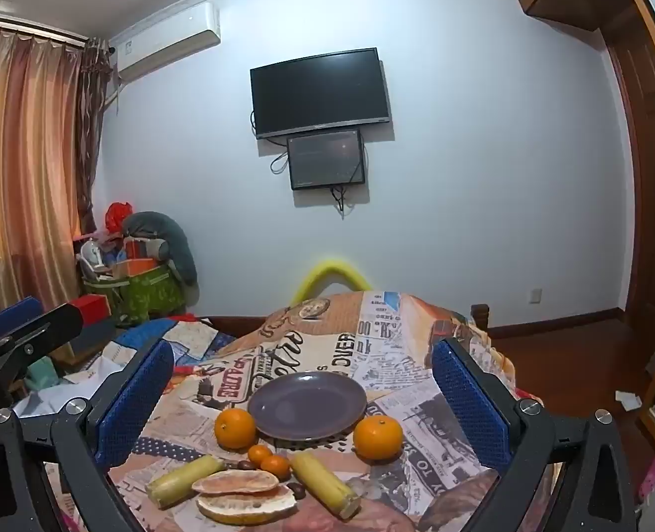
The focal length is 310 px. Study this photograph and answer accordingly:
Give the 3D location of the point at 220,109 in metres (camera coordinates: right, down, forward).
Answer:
(-0.636, -0.954, 1.618)

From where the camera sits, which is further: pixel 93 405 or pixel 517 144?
pixel 517 144

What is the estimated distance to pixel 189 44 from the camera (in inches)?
57.00

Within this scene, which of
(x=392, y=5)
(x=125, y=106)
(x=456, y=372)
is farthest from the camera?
(x=125, y=106)

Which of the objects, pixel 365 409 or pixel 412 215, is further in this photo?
pixel 412 215

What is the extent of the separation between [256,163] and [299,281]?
0.73 metres

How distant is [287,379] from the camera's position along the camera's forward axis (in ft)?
1.80

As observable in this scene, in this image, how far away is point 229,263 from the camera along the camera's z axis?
183.5cm

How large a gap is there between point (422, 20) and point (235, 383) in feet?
6.42

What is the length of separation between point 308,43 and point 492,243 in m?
1.56

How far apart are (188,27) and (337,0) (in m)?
0.95

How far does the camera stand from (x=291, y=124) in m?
1.51

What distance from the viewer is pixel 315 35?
142.5cm

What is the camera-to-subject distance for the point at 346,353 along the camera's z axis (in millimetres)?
675

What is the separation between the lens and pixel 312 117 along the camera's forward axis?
148.6 centimetres

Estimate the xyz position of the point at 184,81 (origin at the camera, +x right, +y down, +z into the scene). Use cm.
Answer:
(-92.3, -121.9, 160.3)

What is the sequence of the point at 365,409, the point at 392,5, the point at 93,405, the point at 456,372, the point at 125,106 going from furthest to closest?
1. the point at 125,106
2. the point at 392,5
3. the point at 365,409
4. the point at 456,372
5. the point at 93,405

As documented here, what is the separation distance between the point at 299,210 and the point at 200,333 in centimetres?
87.1

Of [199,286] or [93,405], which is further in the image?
[199,286]

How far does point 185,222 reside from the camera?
1.82 metres

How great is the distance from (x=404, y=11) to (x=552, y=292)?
6.305 ft

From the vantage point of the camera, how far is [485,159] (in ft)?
4.80

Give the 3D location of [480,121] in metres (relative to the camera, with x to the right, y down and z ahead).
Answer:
(0.860, -0.781, 1.414)
